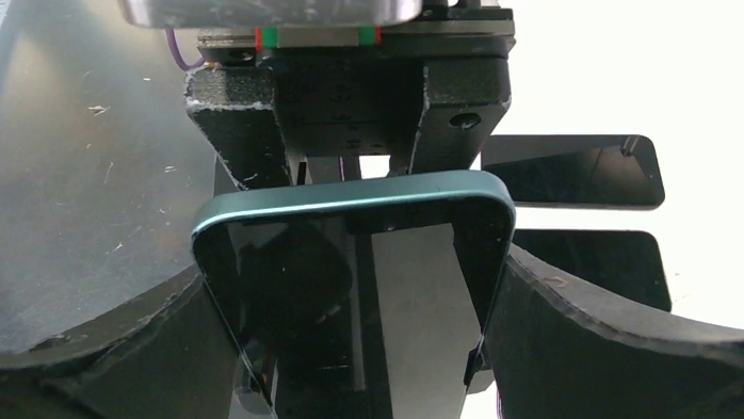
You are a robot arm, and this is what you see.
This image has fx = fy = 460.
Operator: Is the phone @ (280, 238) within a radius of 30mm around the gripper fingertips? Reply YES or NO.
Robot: NO
